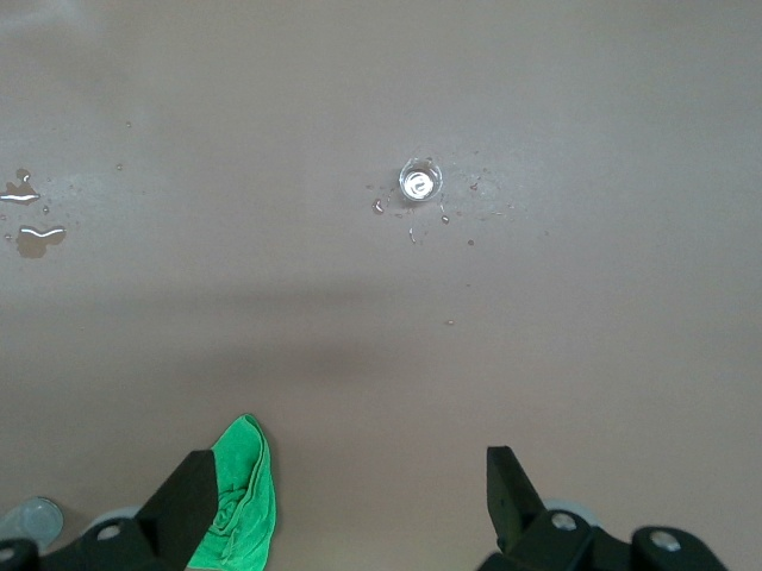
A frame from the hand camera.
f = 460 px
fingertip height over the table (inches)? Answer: 18.2 inches.
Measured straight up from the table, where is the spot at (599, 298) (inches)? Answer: 0.0 inches.
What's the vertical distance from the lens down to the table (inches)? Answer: 24.3 inches.
